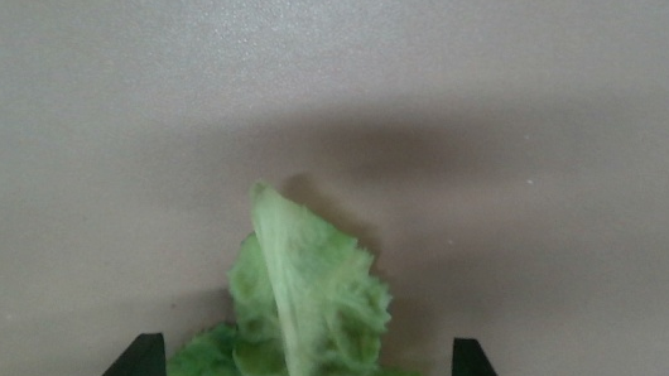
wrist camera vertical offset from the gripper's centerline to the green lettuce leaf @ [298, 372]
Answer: 0.015 metres down
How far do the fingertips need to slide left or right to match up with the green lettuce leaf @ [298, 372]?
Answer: 0.006 metres to the left
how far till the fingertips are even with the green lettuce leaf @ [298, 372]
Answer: roughly 0.011 metres
